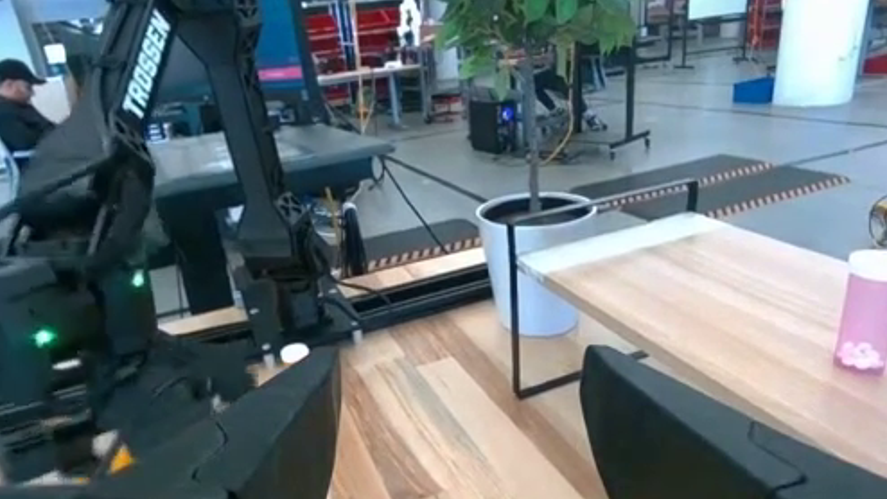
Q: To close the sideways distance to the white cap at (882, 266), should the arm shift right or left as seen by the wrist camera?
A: right
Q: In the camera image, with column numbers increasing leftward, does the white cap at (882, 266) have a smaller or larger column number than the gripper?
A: smaller
